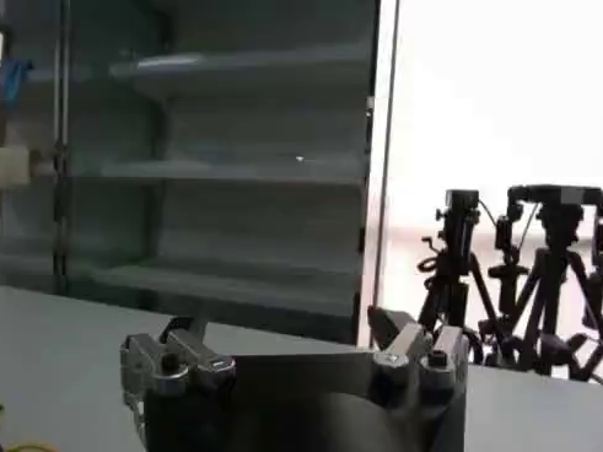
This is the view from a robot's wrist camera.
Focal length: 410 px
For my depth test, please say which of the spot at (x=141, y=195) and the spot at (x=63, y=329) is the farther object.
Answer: spot at (x=141, y=195)
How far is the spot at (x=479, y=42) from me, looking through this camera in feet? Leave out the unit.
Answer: 4.9
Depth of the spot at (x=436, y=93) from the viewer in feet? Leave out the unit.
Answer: 5.0
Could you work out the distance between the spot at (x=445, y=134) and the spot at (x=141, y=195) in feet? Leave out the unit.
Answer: 3.9
